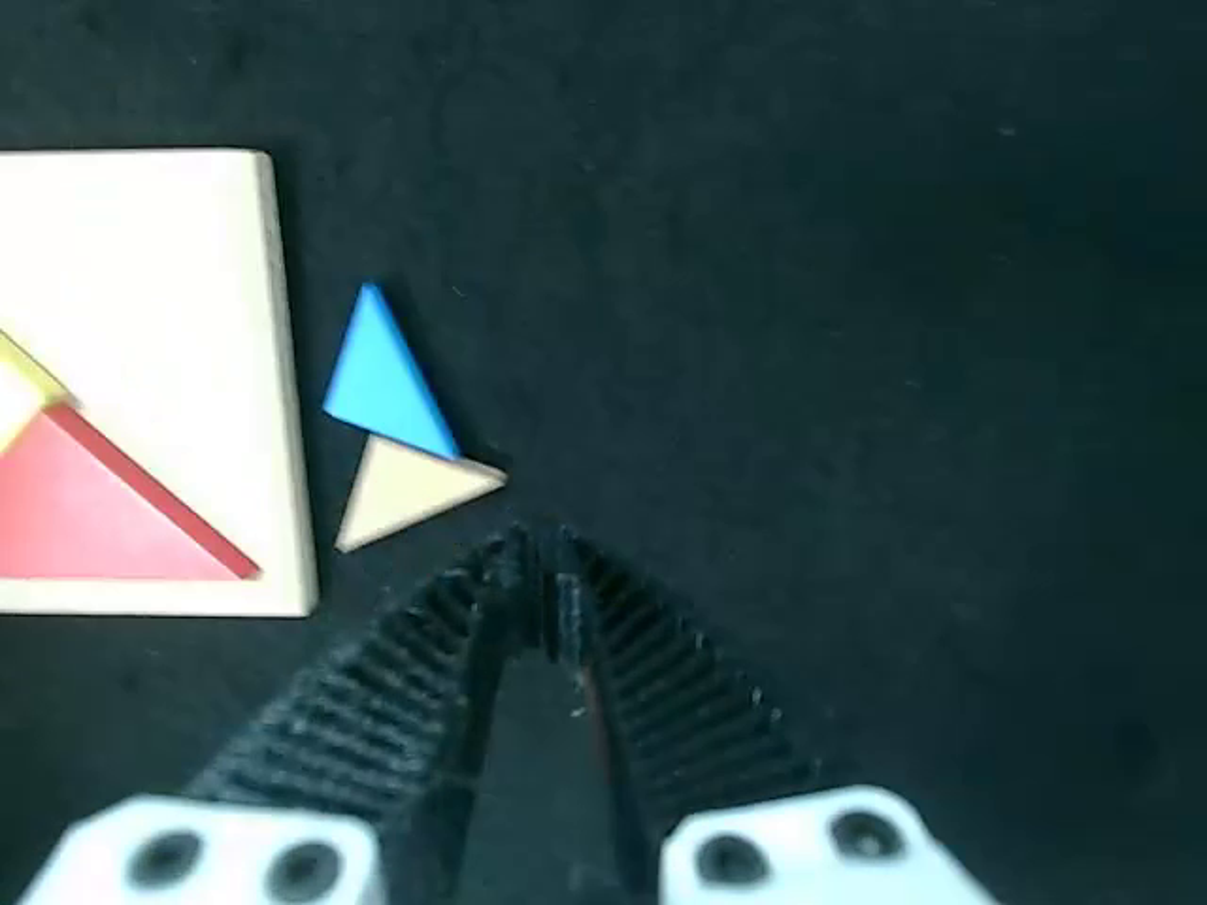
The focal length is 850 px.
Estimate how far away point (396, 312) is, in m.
0.22
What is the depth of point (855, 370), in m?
0.22
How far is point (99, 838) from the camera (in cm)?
7.4
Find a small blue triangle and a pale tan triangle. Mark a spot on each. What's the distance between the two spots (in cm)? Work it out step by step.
Small blue triangle: pixel (380, 394), depth ~ 21.7 cm
Pale tan triangle: pixel (404, 485), depth ~ 22.4 cm
Difference across the image ~ 2.4 cm
Depth difference = 22.4 - 21.7 = 0.7 cm
Distance = sqrt(difference across the image**2 + depth difference**2) = sqrt(2.4**2 + 0.7**2) = 2.5 cm
